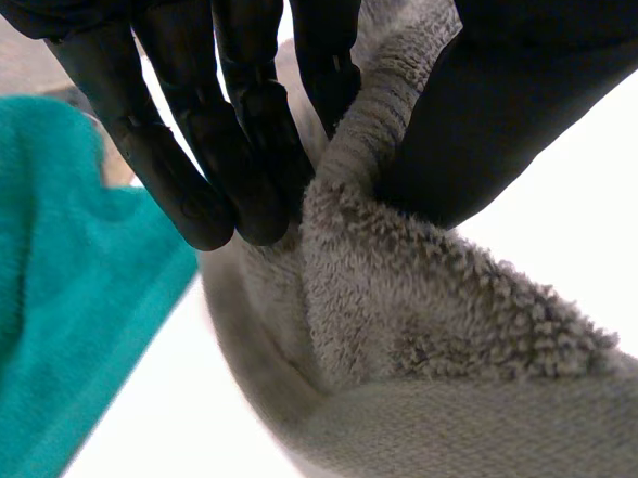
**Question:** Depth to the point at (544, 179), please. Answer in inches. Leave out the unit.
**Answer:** 7.8

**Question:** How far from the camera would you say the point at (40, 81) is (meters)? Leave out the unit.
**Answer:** 0.469

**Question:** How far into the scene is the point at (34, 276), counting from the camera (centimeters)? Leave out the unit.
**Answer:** 24.9

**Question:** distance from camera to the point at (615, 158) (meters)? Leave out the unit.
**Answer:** 0.194

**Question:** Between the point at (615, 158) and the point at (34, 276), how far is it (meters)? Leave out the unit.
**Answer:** 0.315

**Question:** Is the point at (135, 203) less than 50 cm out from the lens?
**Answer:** Yes

